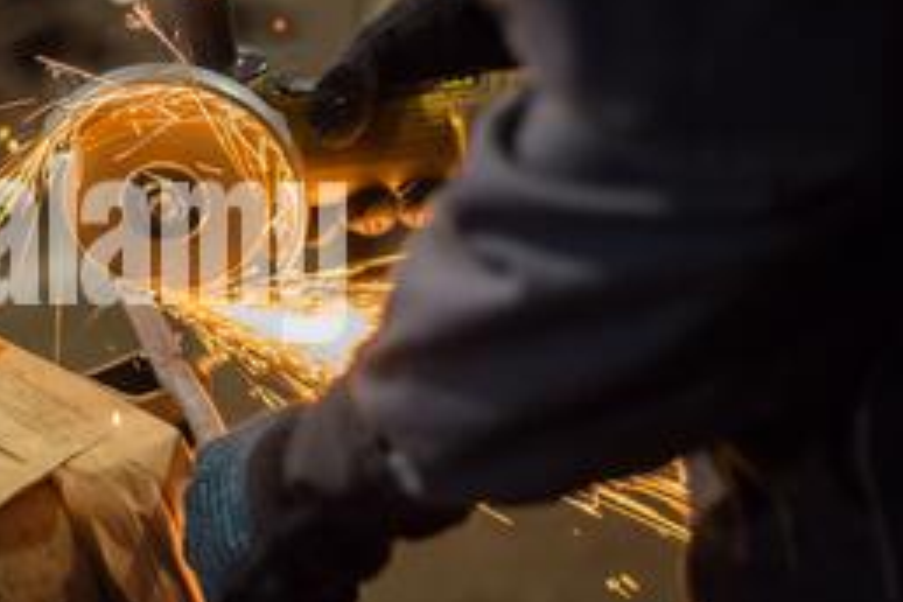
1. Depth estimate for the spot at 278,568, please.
1.23 m.
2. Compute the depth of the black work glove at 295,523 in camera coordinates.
1.22 m.
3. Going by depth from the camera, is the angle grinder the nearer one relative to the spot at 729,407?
No.
